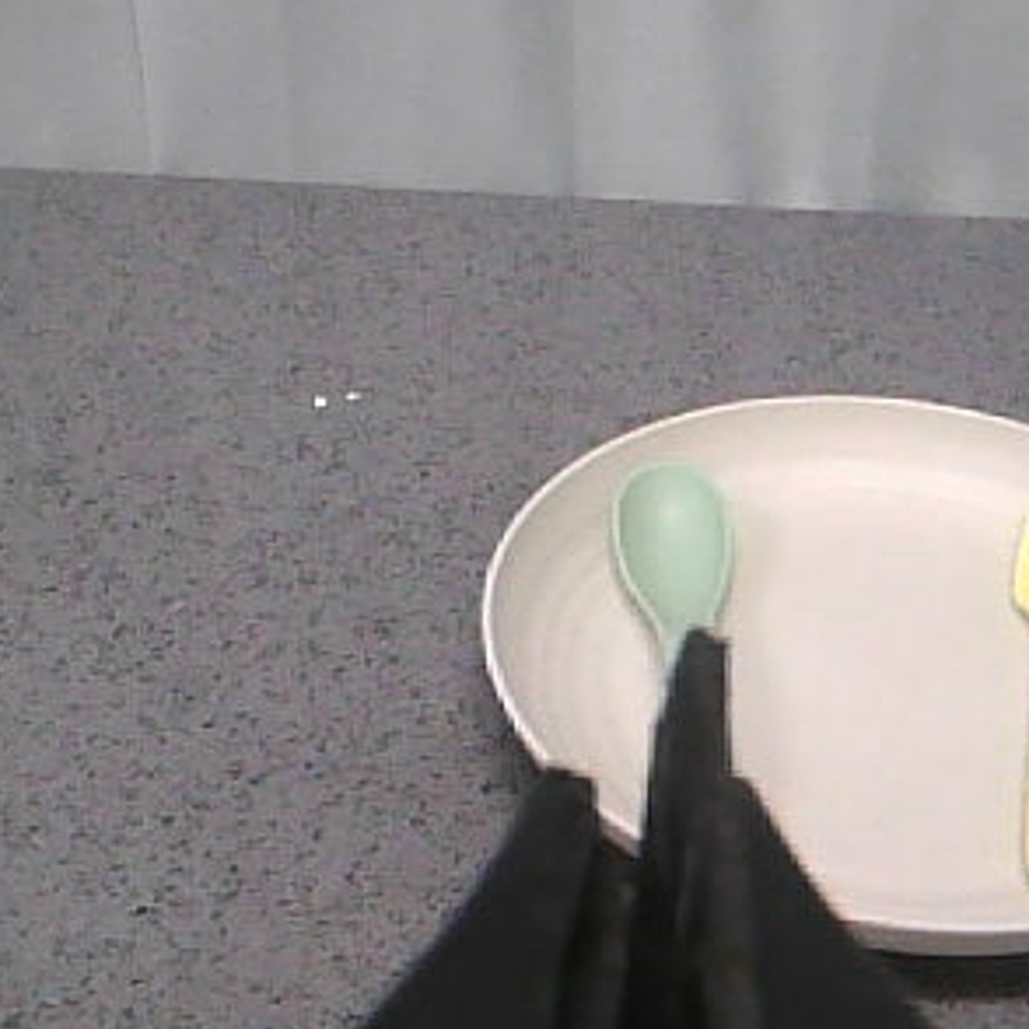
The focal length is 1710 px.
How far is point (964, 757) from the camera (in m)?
0.46
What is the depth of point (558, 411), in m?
0.61
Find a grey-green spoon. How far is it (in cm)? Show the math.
Pixel: (670, 533)
Endpoints: (621, 579), (734, 542)
Apparent size = sqrt((734 - 621)^2 + (579 - 542)^2) = 119 px
Physical size ≈ 3.6 cm
Depth = focal length * physical size / apparent size = 1710 * 3.6 / 119 = 51.7 cm
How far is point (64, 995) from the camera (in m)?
0.39
